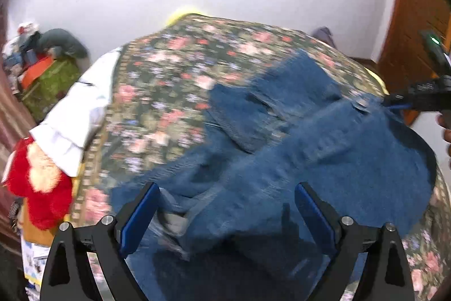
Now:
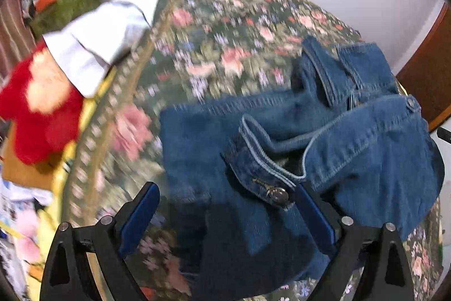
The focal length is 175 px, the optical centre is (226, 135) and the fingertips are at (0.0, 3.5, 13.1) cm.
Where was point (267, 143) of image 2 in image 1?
[168, 207]
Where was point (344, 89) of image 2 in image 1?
[253, 129]
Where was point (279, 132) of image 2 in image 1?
[190, 191]
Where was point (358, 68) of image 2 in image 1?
[278, 94]
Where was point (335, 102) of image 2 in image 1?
[249, 146]
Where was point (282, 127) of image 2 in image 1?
[192, 187]
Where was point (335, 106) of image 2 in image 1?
[251, 149]
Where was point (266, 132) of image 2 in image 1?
[173, 196]
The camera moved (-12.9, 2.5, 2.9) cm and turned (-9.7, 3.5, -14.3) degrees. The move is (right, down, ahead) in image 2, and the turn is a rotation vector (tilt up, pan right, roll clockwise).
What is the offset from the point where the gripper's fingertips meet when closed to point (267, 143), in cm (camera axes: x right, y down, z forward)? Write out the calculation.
In image 1: (168, 207)
Lens distortion: too large to triangulate
Depth by eye ~ 16.2 cm
Right of the camera = (x - centre x) * depth / focal length = (267 - 226) * 16.2 / 175 = 3.8 cm
Down from the camera = (y - centre y) * depth / focal length = (143 - 135) * 16.2 / 175 = 0.7 cm
Offset = (right, down, depth) - fingertips = (3.8, 0.7, 16.2) - (0.0, 3.5, 13.1) = (3.8, -2.8, 3.1) cm
Between the fingers? no
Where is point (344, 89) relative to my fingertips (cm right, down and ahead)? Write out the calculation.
In image 1: (253, 129)
Lens distortion: too large to triangulate
Depth by eye ~ 19.3 cm
Right of the camera ~ 15.9 cm
Down from the camera ~ -6.3 cm
Offset = (right, down, depth) - fingertips = (15.9, -6.3, 19.3) - (0.0, 3.5, 13.1) = (15.9, -9.8, 6.2) cm
Between the fingers? no
